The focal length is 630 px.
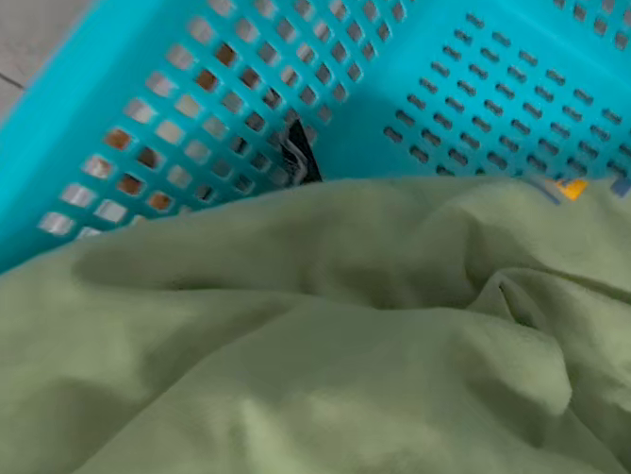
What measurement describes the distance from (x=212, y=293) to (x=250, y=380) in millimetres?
32

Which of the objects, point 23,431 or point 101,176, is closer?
point 23,431

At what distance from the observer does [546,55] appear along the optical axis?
0.269m

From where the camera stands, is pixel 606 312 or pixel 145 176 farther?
pixel 145 176

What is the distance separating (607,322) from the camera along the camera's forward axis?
0.209 metres

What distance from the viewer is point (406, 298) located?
22.9 cm

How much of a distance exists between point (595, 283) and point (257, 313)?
4.70 inches

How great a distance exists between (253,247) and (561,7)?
0.159 meters

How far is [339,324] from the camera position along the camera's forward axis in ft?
0.636

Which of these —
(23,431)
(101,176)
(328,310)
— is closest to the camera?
(23,431)

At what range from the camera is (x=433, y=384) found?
178 mm

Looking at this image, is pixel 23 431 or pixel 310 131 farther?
pixel 310 131

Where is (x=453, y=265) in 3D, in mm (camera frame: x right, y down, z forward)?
(53, 10, 234)

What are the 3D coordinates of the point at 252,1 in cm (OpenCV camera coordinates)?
(-1.8, -7.4, 23.4)

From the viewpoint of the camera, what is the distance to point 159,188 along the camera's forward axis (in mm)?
249

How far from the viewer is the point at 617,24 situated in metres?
0.236

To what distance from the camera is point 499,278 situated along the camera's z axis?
8.77 inches

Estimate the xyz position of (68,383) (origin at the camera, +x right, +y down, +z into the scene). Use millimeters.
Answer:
(-60, 36, 184)

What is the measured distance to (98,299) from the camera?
189mm

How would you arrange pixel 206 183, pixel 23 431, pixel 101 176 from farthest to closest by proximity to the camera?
pixel 206 183 → pixel 101 176 → pixel 23 431

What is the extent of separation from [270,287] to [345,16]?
0.111 metres

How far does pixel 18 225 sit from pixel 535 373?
0.163 meters

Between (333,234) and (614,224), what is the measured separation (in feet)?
0.337
